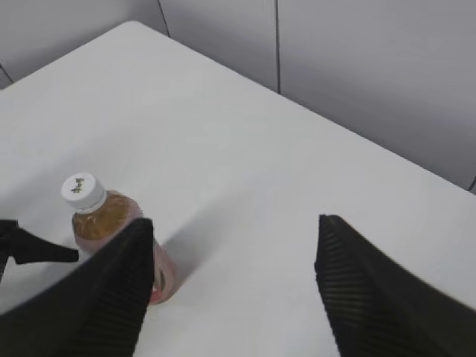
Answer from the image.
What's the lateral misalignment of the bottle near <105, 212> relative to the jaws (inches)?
That's 4.8 in to the left.
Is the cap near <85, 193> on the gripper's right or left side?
I'm going with left.
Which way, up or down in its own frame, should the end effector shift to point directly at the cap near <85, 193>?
Go down.
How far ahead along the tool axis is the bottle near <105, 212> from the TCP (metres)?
0.202 m from the fingertips.
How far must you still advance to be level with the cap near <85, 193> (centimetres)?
19.5 cm along the approach axis.
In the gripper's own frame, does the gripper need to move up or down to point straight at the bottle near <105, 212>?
Move the gripper down.
